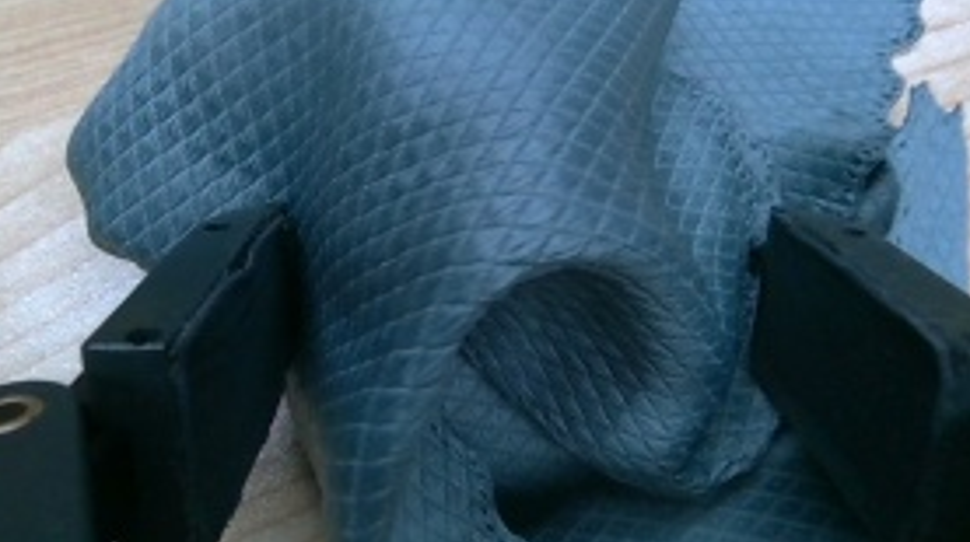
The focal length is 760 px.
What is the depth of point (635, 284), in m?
0.078
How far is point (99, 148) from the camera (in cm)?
9.7
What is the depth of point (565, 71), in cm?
7.7
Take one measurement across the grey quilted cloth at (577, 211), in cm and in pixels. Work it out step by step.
Real size ≈ 11.9 cm
Endpoints: (89, 211), (964, 211)
Size in pixels = 964 − 89 = 875 px
